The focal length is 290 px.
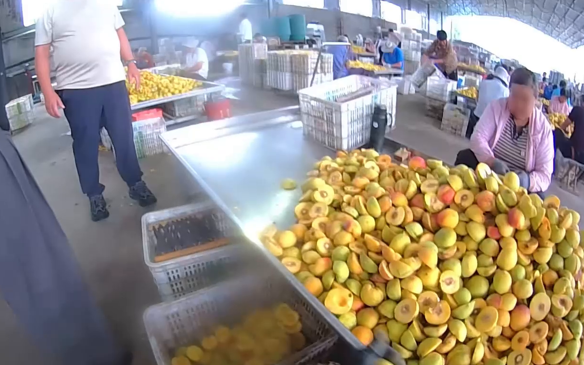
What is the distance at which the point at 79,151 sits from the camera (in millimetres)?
1368

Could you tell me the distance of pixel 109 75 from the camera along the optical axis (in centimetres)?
130.1

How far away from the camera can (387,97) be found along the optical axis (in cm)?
165.5

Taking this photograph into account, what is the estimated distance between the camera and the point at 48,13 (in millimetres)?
911

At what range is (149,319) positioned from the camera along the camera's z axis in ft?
2.399

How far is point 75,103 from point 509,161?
242.1 centimetres

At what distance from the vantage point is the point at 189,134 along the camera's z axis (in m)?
1.825

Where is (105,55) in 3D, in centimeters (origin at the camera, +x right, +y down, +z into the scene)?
(-98.6, -71.2, 124.2)

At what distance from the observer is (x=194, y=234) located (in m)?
1.126

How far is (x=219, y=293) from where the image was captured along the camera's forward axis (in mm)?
921

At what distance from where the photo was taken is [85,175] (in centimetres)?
149.4

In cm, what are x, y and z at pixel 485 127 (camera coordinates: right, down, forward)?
(113.3, -30.6, 139.6)

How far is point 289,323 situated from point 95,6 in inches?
71.20

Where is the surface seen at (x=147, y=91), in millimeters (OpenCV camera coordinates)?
(-1645, -1069, 2960)

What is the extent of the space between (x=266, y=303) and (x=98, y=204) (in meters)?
1.322
